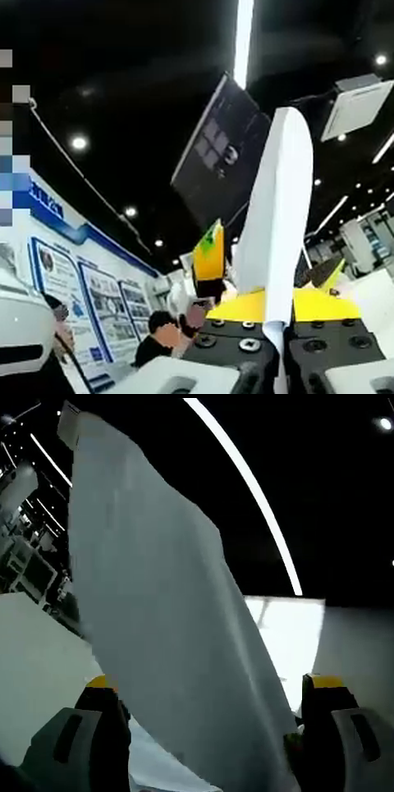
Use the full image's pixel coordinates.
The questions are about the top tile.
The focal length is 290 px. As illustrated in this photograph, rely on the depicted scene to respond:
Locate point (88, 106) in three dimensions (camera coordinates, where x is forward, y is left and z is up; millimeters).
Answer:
(2567, 1090, 809)

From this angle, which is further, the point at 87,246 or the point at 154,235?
the point at 154,235

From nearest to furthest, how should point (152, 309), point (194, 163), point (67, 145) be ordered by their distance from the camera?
1. point (194, 163)
2. point (67, 145)
3. point (152, 309)

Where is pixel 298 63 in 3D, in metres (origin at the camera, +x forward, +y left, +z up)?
(2.652, -1.011, 1.397)

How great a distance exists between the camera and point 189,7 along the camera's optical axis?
197.1cm

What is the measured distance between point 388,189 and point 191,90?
168.60 inches

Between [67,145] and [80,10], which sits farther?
[67,145]

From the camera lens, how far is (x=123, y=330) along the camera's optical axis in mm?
2890

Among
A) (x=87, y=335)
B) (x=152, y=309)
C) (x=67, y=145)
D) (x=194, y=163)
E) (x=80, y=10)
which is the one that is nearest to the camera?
(x=194, y=163)

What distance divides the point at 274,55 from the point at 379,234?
385.4 centimetres

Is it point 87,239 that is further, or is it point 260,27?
point 87,239

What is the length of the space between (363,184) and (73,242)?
4879 mm

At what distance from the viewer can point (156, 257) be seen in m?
5.846

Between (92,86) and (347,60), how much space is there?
9.017ft

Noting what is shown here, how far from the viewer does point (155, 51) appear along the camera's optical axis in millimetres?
2273

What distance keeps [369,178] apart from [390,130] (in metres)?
1.005

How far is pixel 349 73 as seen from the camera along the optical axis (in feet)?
9.449

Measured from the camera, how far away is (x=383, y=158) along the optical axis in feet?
15.172

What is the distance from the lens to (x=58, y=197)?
2.743 m

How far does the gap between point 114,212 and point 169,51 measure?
2.462 meters

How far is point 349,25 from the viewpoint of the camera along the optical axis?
7.465 feet

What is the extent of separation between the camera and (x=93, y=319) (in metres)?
2.380

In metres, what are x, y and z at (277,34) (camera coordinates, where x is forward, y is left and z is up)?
(2.315, -0.686, 1.511)
